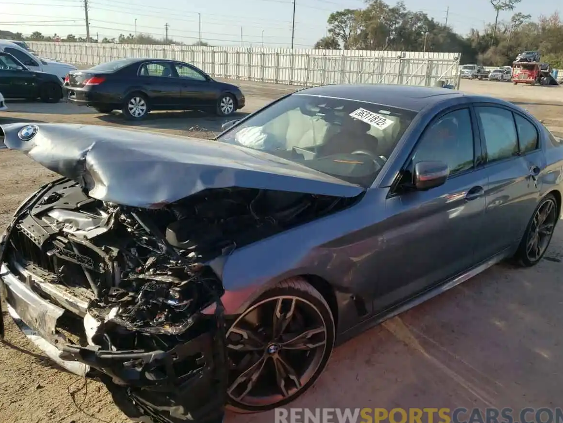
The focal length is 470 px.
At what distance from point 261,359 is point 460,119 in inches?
93.1

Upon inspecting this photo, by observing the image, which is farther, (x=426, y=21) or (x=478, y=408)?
(x=426, y=21)

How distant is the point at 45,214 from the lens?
294 cm

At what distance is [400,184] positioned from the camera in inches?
117

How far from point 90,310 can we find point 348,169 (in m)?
1.76

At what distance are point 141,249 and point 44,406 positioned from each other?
100 cm

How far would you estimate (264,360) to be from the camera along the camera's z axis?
2.48m

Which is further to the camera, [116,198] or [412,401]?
[412,401]

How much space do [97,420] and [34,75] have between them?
14565 mm

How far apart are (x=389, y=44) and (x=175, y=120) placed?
6935cm

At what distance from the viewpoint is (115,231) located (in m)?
2.51

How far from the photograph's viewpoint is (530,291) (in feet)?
13.7

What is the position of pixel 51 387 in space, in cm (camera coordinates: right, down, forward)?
(-131, 100, 266)

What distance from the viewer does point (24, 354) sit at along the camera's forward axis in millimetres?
2907

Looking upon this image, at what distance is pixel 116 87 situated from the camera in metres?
11.6

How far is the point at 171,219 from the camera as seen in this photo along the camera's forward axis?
8.44ft

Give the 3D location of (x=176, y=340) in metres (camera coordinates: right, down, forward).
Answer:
(-0.45, 0.56, 2.02)

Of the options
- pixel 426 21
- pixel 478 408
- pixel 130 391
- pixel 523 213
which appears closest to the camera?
pixel 130 391

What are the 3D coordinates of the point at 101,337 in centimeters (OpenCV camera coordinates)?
(-80, 56, 208)

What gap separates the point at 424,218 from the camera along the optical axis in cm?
309

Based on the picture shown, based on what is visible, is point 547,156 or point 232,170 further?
point 547,156

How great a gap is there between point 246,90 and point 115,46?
78.6 ft

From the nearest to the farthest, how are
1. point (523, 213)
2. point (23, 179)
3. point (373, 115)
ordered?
point (373, 115) < point (523, 213) < point (23, 179)
